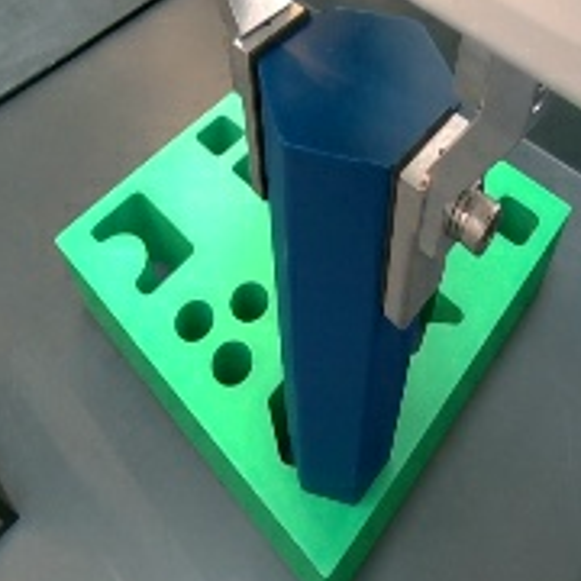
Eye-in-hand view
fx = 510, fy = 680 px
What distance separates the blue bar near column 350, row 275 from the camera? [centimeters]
~13.5 centimeters
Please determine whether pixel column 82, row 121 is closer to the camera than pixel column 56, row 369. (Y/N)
N
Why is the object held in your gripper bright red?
It isn't red; the object between my gripper's jaws is dark blue.
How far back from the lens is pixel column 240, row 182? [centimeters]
~33.2 centimeters
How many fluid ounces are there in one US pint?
One US pint is 16 US fluid ounces.
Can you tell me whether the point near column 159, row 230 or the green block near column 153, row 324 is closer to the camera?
the green block
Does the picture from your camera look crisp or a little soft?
It looks a little soft, with fine details slightly blurred.
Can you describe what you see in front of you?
My metal gripper jaws are holding a tall blue prism with angled sides over a bright green block. The block has several shaped holes in its top, including round ones, and it rests on a grey surface.
